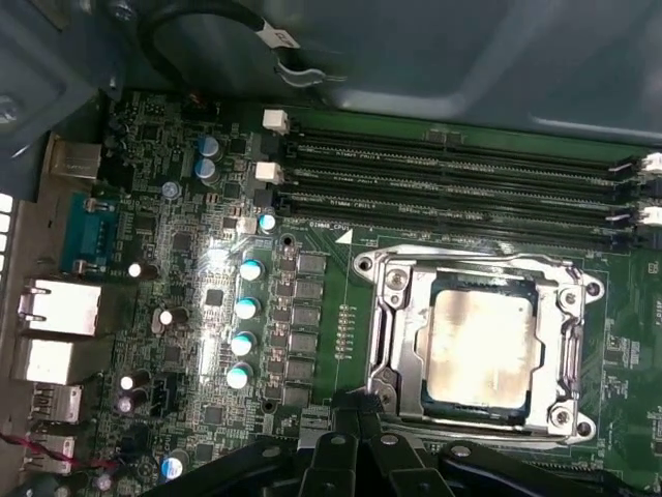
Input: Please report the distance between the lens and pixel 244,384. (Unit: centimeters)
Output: approximately 15.6 centimeters
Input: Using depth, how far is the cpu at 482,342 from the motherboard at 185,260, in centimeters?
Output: approximately 12.3 centimeters
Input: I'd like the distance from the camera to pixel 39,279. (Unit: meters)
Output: approximately 0.137 meters
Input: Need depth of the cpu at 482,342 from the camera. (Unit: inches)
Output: approximately 6.2 inches
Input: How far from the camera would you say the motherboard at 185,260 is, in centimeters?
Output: approximately 16.7 centimeters
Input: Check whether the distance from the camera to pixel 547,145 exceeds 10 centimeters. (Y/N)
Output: Y
